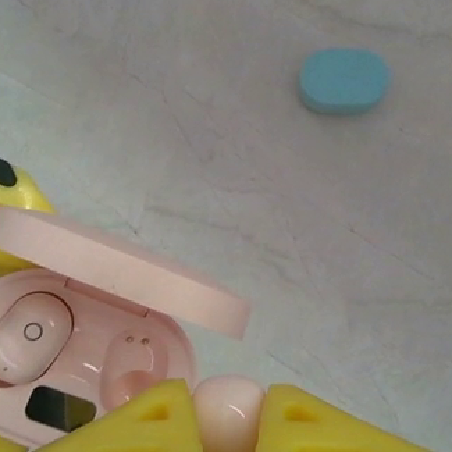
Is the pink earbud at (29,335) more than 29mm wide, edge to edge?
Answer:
No
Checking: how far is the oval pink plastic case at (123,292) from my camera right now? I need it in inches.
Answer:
About 3.9in
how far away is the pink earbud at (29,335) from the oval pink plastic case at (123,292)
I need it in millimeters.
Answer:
About 36mm
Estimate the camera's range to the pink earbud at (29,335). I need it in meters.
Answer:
About 0.120m
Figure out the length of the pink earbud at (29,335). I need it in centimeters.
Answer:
About 2.1cm
